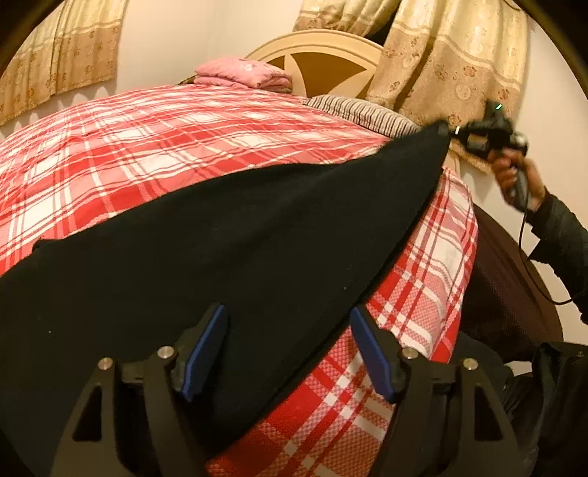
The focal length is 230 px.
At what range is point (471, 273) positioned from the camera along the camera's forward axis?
9.31 inches

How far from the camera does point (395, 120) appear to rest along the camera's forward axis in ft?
2.48

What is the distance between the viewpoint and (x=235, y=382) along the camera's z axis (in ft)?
0.32

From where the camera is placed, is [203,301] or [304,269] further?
[304,269]

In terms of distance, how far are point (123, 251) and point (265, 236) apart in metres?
0.10

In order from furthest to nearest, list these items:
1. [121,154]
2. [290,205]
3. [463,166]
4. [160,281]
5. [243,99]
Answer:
1. [463,166]
2. [243,99]
3. [121,154]
4. [290,205]
5. [160,281]

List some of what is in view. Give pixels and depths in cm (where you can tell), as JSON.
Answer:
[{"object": "folded pink cloth", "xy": [242, 72], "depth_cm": 95.9}, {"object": "black pants", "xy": [220, 250], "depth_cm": 14.3}, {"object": "headboard", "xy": [330, 54]}, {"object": "striped pillow", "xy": [364, 113], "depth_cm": 80.0}, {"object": "red-and-white plaid bed", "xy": [154, 147], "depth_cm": 25.2}]

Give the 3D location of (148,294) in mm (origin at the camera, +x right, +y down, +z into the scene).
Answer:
(-80, 25, 111)

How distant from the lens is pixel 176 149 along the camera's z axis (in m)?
0.26

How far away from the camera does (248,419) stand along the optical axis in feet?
0.28

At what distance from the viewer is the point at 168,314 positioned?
10.9 cm

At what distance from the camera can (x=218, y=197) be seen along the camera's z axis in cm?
17.2

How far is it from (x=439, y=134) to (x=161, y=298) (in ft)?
1.53

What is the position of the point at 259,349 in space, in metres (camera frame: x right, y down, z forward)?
(-0.015, 0.054, 0.112)

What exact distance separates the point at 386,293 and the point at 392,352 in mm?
99

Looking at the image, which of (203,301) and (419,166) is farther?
(419,166)

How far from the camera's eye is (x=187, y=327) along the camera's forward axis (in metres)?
0.11

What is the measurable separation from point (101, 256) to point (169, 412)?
0.12 meters
